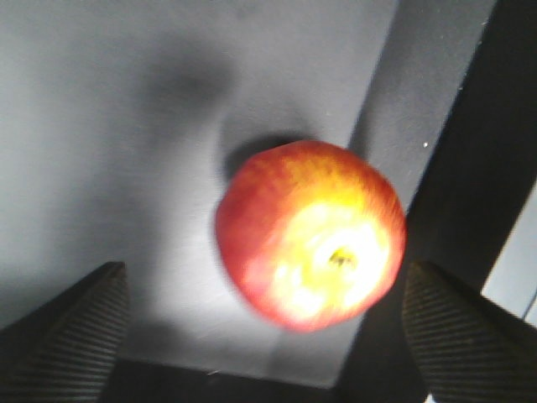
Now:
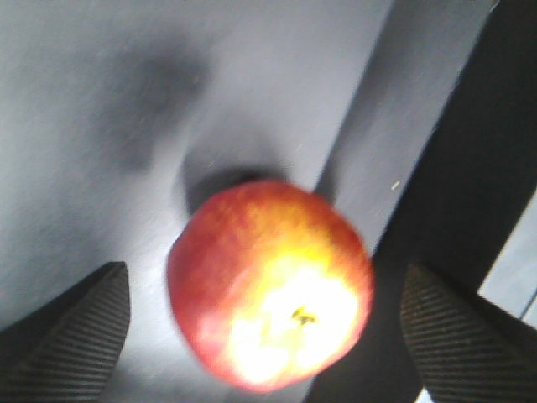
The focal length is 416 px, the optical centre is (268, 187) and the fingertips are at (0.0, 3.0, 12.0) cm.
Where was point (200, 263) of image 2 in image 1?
[243, 212]
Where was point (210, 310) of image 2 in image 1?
[254, 253]
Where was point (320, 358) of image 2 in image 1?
[359, 298]
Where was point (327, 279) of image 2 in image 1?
[361, 221]
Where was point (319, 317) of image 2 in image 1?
[355, 257]
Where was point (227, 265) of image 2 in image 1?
[267, 212]
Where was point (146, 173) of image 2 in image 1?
[184, 146]
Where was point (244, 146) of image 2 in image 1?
[276, 112]
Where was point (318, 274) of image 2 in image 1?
[352, 216]
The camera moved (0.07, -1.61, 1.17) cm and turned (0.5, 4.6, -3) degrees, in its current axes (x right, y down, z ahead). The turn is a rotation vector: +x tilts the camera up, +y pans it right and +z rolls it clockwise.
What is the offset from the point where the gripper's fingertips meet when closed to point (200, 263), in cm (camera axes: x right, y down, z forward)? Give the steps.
In image 1: (243, 212)
Lens distortion: small
Without the rotation = (243, 212) rotated by (-0.5, -4.6, 3) degrees = (208, 214)
Parallax in y = 214 - 263 = -49 px
Pixels from centre = 214 - 187 = 27 px
Depth = (focal length * move down - pixels from centre * move ahead) / parallax = (416 * (-1.61) - 27 * 1.17) / (-49) = (-669.76 - 31.59) / (-49) = -701.35 / (-49) = 14.3 cm
Right of the camera = (x - centre x) * depth / focal length = (200 - 268) * 14.3 / 416 = -2.3 cm
Down from the camera = (y - centre y) * depth / focal length = (263 - 187) * 14.3 / 416 = 2.6 cm
From the fingertips = (right, down, depth) - fingertips = (-2.3, 2.6, 14.3) - (0.0, 3.0, 12.0) = (-2.3, -0.4, 2.3) cm
Would the fingertips close on that exact spot? no
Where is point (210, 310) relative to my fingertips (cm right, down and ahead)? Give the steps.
In image 1: (254, 253)
Lens distortion: small
Without the rotation = (254, 253) rotated by (-0.5, -4.6, 3) degrees = (217, 255)
Parallax in y = 255 - 310 = -55 px
Pixels from centre = 255 - 187 = 68 px
Depth = (focal length * move down - pixels from centre * move ahead) / parallax = (416 * (-1.61) - 68 * 1.17) / (-55) = (-669.76 - 79.56) / (-55) = -749.32 / (-55) = 13.6 cm
Right of the camera = (x - centre x) * depth / focal length = (210 - 268) * 13.6 / 416 = -1.9 cm
Down from the camera = (y - centre y) * depth / focal length = (310 - 187) * 13.6 / 416 = 4.0 cm
From the fingertips = (right, down, depth) - fingertips = (-1.9, 4.0, 13.6) - (0.0, 3.0, 12.0) = (-1.9, 1.0, 1.6) cm
Would the fingertips close on that exact spot? maybe
